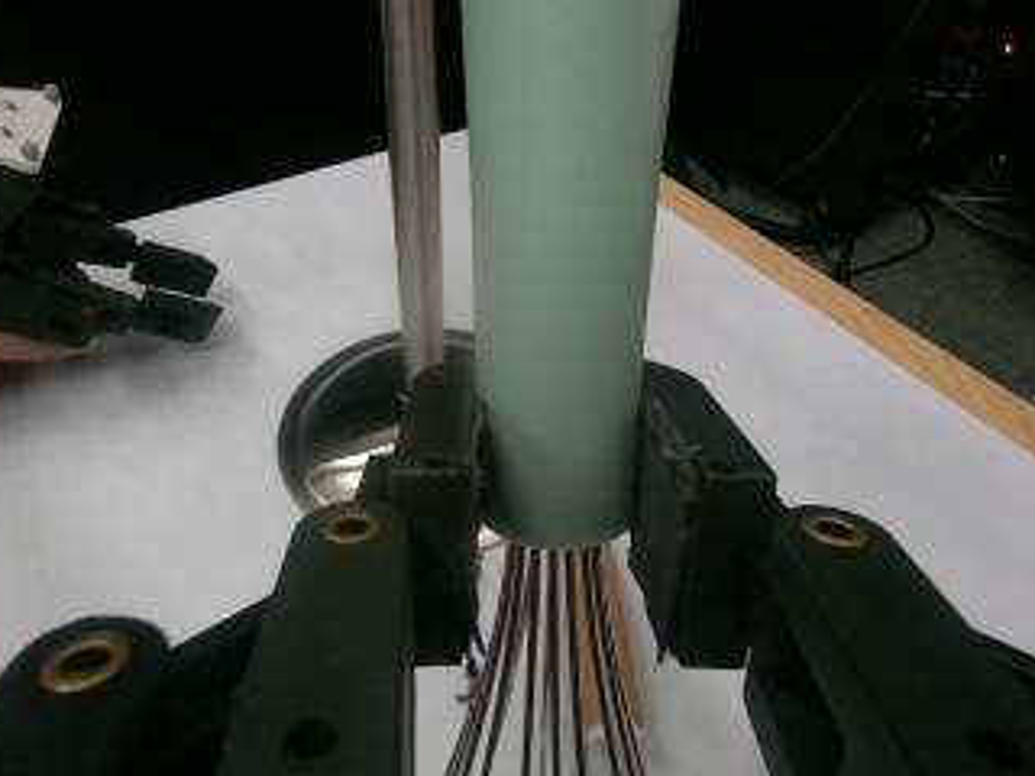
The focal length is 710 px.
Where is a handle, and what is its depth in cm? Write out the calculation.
Position in the image: (567, 244)
Edge pixels: (473, 273), (648, 273)
Apparent span = 648 - 473 = 175 px
Actual span ≈ 2.1 cm
Distance = focal length · actual span / apparent span = 710 · 2.1 / 175 = 8.5 cm
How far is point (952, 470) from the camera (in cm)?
34.1
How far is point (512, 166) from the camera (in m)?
0.079
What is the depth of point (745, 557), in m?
0.075
